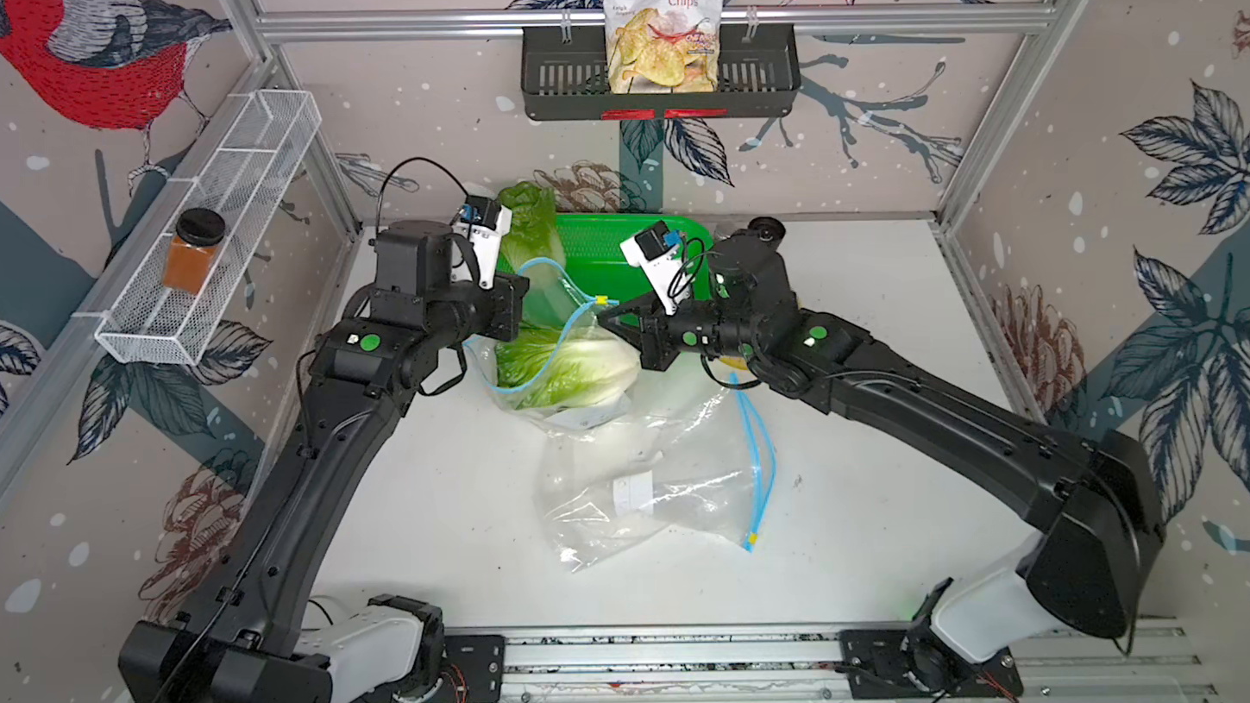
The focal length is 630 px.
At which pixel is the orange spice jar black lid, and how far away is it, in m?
(190, 259), 0.684 m
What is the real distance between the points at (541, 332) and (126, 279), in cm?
44.9
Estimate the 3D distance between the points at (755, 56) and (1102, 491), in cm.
72.2
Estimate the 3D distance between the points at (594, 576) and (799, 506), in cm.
30.0
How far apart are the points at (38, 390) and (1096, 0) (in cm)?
136.1
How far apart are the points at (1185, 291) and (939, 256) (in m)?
0.44
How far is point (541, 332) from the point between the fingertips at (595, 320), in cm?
7.9
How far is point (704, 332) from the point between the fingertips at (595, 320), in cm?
14.4
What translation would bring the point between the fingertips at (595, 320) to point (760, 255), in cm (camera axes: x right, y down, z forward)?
15.7, -7.1, -14.8
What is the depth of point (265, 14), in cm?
94.0
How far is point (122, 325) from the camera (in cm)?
66.8
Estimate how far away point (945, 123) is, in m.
1.16
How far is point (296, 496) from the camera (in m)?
0.43
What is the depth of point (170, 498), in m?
0.79
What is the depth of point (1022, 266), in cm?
111.7
